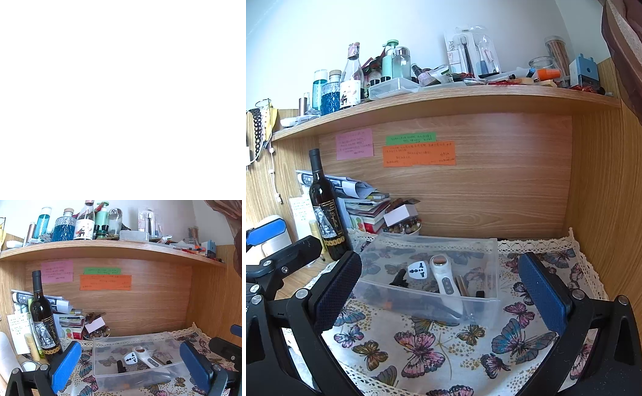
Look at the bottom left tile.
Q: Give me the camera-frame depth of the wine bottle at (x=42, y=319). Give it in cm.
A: about 26.5 centimetres
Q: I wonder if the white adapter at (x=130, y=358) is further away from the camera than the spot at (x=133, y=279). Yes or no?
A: no
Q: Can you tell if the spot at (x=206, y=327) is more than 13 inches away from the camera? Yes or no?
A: yes
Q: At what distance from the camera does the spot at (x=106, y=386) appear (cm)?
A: about 21.4 centimetres
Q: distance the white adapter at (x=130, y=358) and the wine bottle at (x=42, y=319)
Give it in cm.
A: about 26.9 centimetres
